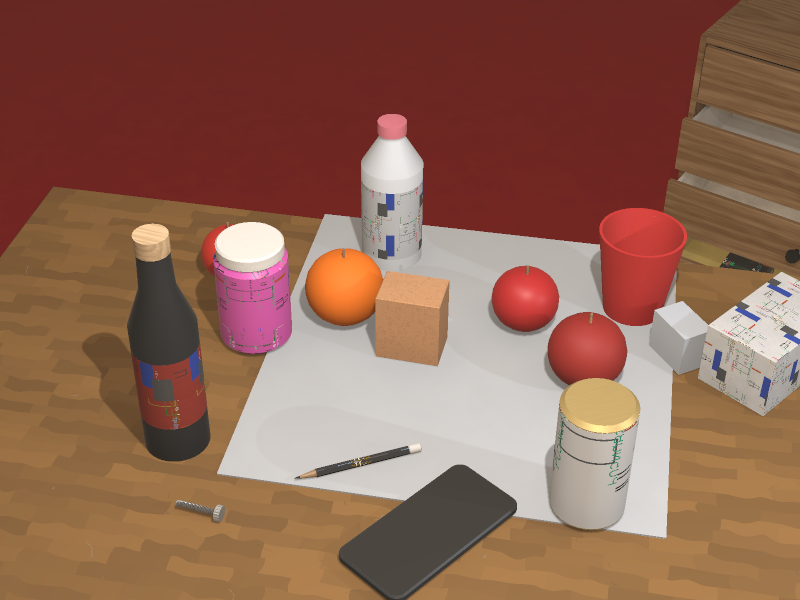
[request] Can you measure the pencil at x=362, y=461 to the block at x=678, y=337?
[reply] The distance is about 0.33 metres.
[request] Can you measure point x=197, y=154 to the can at x=593, y=453?
[reply] The distance is about 2.44 metres.
[request] Can you measure point x=797, y=386 to the phone at x=427, y=532?
[reply] The distance is about 0.41 metres.
[request] Can you measure point x=639, y=198 to point x=519, y=322?
[reply] The distance is about 1.98 metres.
[request] Can you measure point x=262, y=440 to point x=630, y=430?
[reply] The distance is about 0.35 metres.
[request] What depth does the camera see the block at x=678, y=337 at?
[reply] About 1.27 metres from the camera.
[request] point x=138, y=141 vs the pencil at x=362, y=461, which is further away
[reply] It's point x=138, y=141.
